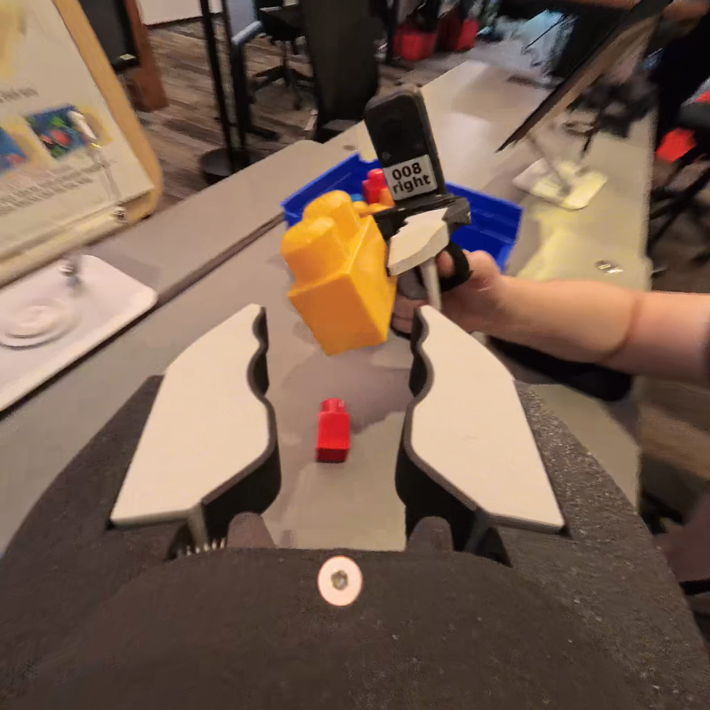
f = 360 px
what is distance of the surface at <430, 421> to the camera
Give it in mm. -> 82
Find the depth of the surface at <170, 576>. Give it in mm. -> 51
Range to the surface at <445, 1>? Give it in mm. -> 4220
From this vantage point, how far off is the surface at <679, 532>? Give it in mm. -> 388
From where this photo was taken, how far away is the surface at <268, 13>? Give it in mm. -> 2343
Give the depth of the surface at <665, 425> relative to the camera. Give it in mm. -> 1307
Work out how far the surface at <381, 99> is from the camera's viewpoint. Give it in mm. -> 249
